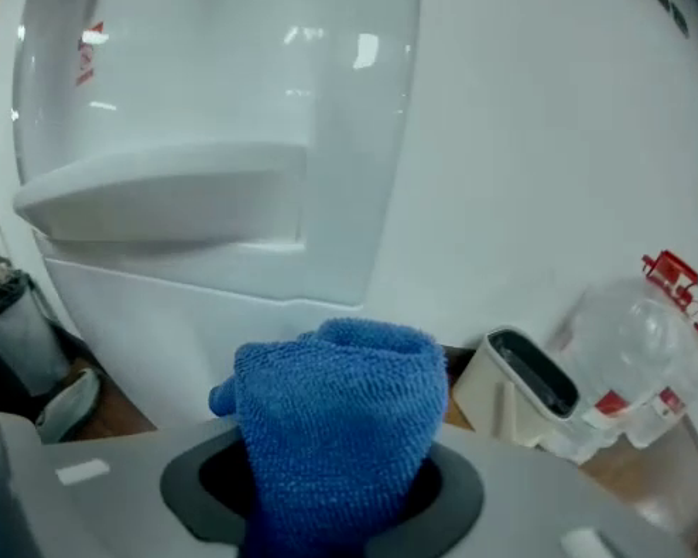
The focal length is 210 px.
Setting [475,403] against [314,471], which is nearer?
[314,471]

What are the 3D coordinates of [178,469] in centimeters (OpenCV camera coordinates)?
(-5.0, 5.6, 3.6)

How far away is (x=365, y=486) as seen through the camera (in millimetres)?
54

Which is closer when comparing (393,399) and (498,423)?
(393,399)

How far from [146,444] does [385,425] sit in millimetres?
84

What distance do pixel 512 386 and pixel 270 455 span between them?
1.452ft

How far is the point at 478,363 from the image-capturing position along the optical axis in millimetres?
399

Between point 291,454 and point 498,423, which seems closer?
point 291,454

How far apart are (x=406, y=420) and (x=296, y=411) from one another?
0.036 meters

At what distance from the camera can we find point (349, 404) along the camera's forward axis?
6.1 cm

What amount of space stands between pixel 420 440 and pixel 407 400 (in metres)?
0.016

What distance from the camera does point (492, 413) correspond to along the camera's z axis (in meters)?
0.339

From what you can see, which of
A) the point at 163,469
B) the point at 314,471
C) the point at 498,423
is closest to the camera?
the point at 163,469

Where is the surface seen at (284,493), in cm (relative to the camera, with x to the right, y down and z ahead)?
(-2.2, 7.8, 5.3)

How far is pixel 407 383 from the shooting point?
0.202ft

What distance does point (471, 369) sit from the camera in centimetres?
41.2

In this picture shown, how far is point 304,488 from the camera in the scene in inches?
2.10

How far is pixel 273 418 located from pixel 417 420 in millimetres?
49

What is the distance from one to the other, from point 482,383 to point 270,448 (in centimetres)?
47.0

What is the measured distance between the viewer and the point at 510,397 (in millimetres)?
315

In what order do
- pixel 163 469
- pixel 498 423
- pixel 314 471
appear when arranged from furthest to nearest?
pixel 498 423, pixel 314 471, pixel 163 469

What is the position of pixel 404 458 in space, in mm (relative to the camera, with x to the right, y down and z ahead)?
(20, 59, 56)

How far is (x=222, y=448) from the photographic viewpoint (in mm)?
52
